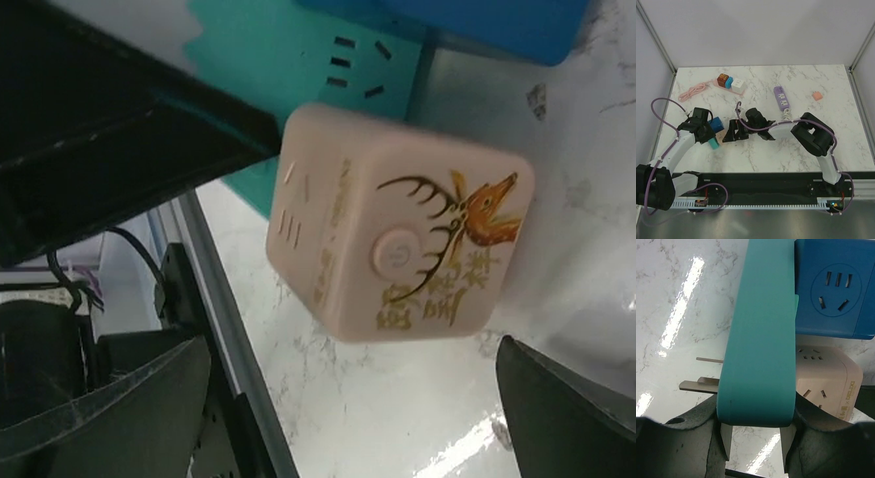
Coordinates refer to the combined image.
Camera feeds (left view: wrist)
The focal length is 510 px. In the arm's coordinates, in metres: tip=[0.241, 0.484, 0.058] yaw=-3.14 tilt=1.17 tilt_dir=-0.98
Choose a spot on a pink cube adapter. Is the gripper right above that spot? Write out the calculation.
Pink cube adapter: pixel (394, 219)
Going straight down, the gripper lands at: (462, 339)
Gap right in the image ≈ 0.024 m, ignoring height (the point only appears left of the landing spot because of the viewpoint)
Gap up in the image ≈ 0.035 m
Image right, in the arm's axes = (cos(yaw), sin(yaw)) = (cos(-3.14), sin(-3.14)) = (-1.000, -0.002)
Image up, in the arm's axes = (-sin(yaw), cos(yaw)) = (0.002, -1.000)
Move = gap right × image right + gap up × image up = 0.024 × (-1.000, -0.002) + 0.035 × (0.002, -1.000) = (-0.024, -0.035) m
Target = tip + move = (0.241, 0.484) + (-0.024, -0.035) = (0.217, 0.449) m
Length of the move = √((-0.024)² + (-0.035)²) = 0.042 m
Lined up (within 0.02 m)? 0.042 ≥ 0.02, so no
